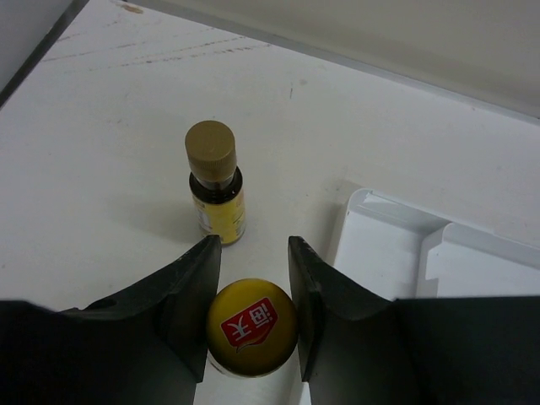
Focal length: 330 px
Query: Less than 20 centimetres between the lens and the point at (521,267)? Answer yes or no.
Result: No
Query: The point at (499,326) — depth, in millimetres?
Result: I'd say 31 millimetres.
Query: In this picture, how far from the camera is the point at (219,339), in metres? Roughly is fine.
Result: Its depth is about 0.11 metres.
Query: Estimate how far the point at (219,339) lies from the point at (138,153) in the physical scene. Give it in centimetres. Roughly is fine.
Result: Around 28 centimetres.
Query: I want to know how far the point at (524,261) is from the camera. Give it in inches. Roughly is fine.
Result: The point at (524,261) sits about 13 inches away.
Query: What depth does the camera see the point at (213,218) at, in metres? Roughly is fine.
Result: Maybe 0.24 metres.
